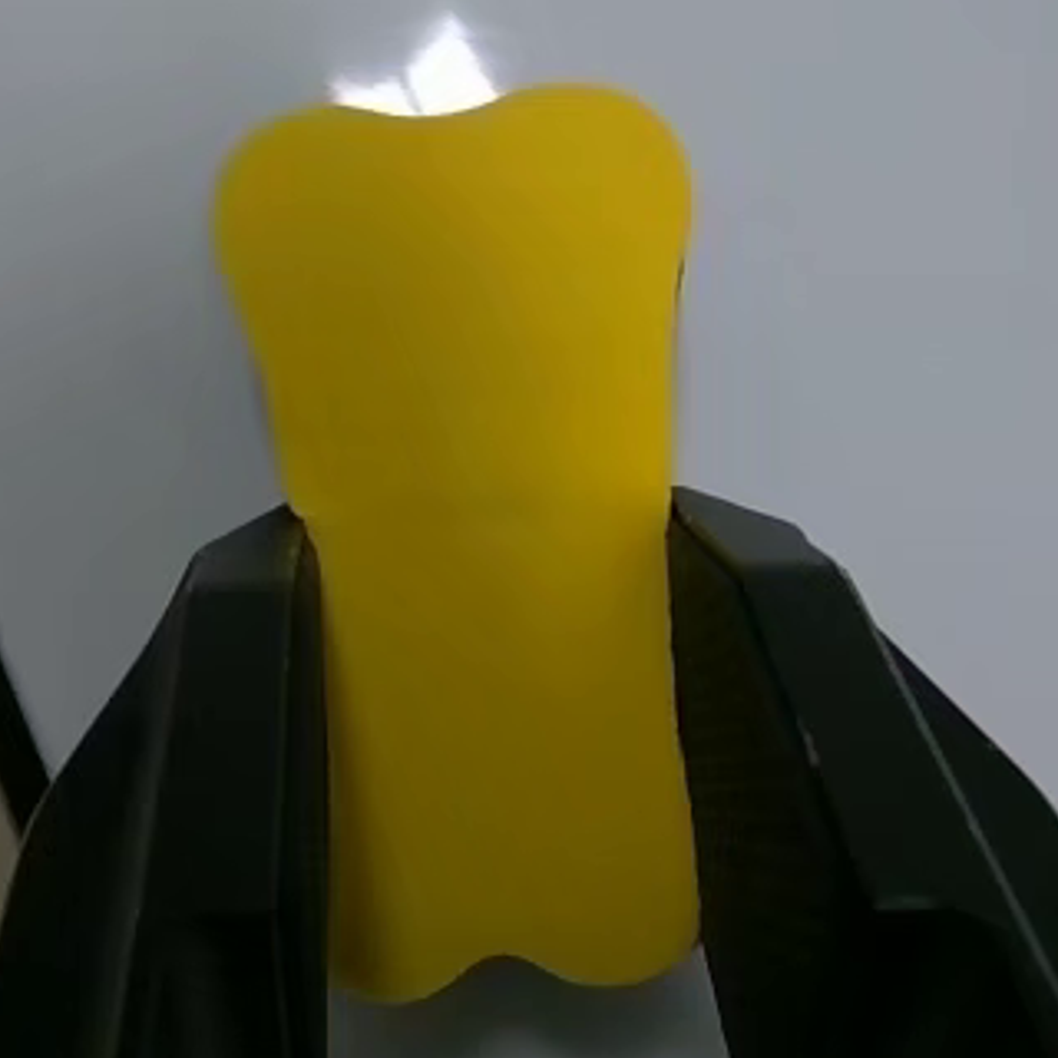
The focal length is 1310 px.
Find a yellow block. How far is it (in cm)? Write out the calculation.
Position in the image: (451, 285)
Endpoints: (444, 116), (519, 953)
Span in the image = √((519 − 444)² + (953 − 116)²) = 840 px
Actual span ≈ 6.0 cm
Distance from the camera = focal length × actual span ÷ span in the image = 1310 × 6.0 ÷ 840 = 9.4 cm
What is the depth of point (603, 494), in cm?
9.2
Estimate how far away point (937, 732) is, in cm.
6.9
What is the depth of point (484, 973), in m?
0.105
